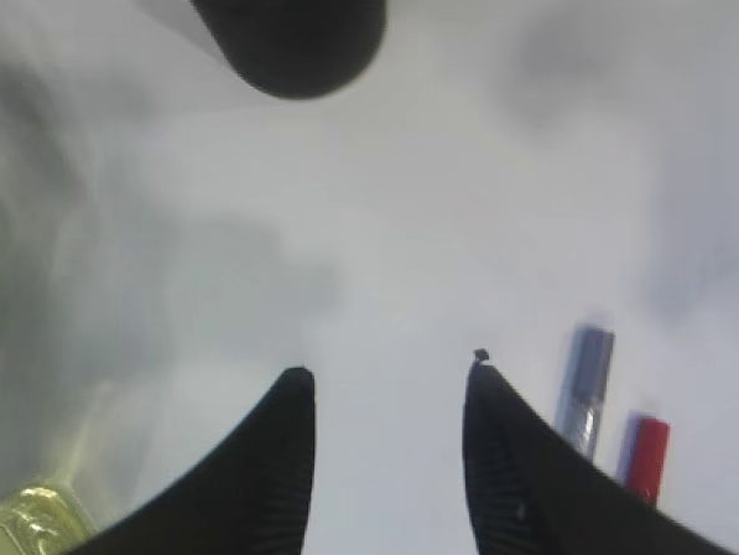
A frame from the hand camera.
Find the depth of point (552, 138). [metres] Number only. 0.277
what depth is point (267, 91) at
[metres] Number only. 0.268
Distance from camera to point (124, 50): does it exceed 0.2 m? yes
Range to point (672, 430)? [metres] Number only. 0.275
